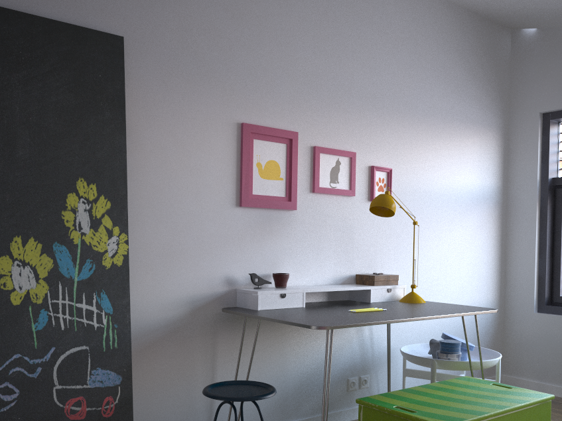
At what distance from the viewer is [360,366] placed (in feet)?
11.9

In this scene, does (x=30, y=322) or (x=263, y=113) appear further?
(x=263, y=113)

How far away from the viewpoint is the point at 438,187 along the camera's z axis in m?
4.13

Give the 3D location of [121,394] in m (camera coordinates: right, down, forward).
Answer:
(-0.69, 0.79, 2.49)

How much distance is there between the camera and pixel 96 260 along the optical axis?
8.25ft

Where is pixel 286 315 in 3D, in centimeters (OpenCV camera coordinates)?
(3, 49, 274)

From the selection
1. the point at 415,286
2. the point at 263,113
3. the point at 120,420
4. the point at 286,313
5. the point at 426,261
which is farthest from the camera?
the point at 426,261

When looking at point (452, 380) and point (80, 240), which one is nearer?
point (80, 240)

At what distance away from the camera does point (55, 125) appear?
249cm

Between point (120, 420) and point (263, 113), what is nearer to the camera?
point (120, 420)

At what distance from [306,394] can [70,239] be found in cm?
166

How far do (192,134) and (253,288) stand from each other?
847 millimetres

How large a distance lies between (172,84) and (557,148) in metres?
3.12

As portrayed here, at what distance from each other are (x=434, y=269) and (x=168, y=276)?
6.71 feet

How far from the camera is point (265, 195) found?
3.21 meters

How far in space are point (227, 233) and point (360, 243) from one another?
974 millimetres

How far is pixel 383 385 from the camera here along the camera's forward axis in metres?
3.74

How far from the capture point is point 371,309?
295cm

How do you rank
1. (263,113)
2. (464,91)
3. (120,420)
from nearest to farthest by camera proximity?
(120,420) → (263,113) → (464,91)

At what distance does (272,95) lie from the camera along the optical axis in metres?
3.28

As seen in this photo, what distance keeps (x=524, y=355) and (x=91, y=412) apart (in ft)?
11.1

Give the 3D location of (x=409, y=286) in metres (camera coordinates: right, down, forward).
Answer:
(0.87, 0.51, 3.92)

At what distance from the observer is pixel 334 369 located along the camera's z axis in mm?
3488
